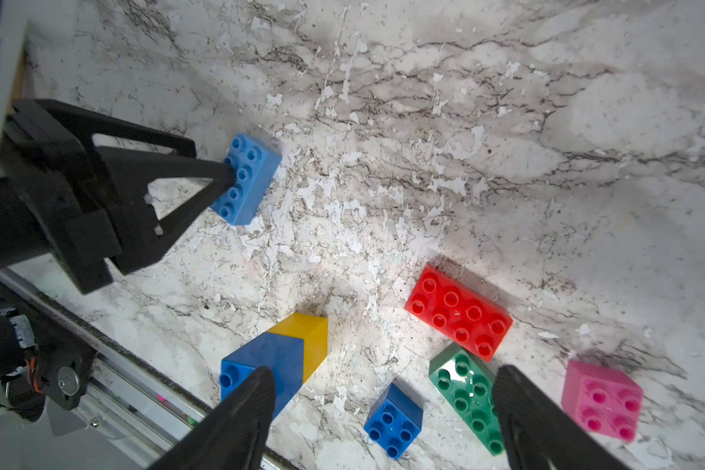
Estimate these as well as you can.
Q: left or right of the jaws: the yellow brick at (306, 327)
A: left
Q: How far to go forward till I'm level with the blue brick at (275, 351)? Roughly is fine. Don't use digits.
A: five centimetres
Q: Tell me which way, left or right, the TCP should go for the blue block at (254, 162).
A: left
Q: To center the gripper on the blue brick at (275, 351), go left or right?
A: left
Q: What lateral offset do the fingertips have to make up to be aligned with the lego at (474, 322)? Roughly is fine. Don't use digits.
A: six centimetres right
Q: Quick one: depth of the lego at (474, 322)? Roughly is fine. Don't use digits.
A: seventeen centimetres
